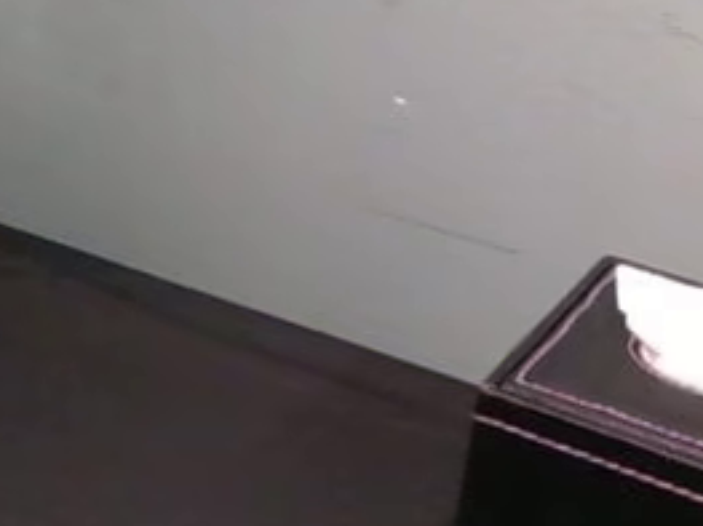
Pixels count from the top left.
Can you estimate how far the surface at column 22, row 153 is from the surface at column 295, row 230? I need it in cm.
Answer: 28.2 cm
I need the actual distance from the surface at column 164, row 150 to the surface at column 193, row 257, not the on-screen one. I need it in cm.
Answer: 9.2 cm
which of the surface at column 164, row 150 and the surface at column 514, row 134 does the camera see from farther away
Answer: the surface at column 164, row 150
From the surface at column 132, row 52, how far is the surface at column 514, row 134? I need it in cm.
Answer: 33.3 cm
